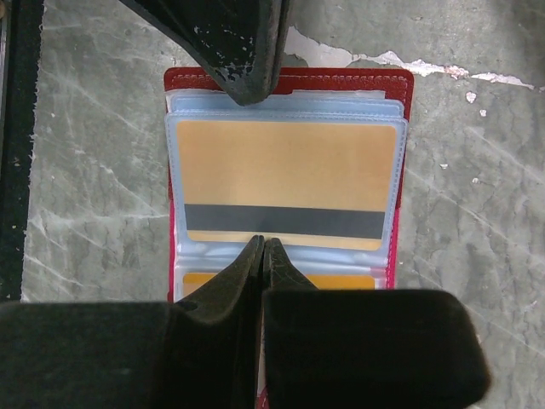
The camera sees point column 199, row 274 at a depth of 151 millimetres.
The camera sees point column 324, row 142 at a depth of 137 millimetres.
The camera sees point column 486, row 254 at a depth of 150 millimetres.
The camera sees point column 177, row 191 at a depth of 146 millimetres.
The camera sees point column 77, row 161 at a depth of 158 millimetres.
